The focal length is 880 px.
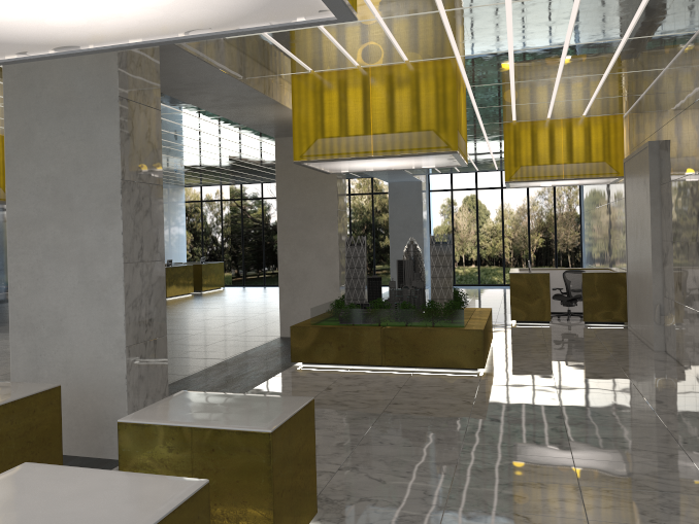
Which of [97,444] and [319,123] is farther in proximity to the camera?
[319,123]

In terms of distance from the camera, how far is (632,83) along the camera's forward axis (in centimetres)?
2186

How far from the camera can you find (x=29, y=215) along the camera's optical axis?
10386mm

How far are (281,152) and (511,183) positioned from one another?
809 cm

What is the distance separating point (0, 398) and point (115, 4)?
413cm

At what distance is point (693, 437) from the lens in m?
12.6

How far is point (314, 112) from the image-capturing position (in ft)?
58.3

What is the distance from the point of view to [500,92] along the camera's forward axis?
21.9 meters

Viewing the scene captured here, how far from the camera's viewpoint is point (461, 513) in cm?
884

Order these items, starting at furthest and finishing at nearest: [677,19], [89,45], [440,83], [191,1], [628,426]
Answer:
1. [440,83]
2. [677,19]
3. [628,426]
4. [89,45]
5. [191,1]

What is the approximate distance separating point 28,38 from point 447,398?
10357 mm

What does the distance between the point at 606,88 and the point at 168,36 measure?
17.4 m

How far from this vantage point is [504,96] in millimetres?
22541

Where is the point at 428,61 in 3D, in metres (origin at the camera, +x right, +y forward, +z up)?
(1.41, 17.38, 3.77)

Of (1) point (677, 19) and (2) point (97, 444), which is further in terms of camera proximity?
(1) point (677, 19)

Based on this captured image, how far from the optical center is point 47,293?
34.0 feet

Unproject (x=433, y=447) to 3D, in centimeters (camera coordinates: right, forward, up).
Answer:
(96, 1153, -228)

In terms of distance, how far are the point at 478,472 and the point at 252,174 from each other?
113 feet

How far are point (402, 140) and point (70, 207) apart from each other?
8.56 m

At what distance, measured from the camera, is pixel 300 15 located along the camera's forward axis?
621 cm

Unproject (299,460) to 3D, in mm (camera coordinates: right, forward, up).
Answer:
(-434, 7633, -1683)

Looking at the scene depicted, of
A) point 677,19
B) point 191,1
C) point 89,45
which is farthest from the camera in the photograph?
point 677,19

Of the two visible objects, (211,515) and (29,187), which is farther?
(29,187)
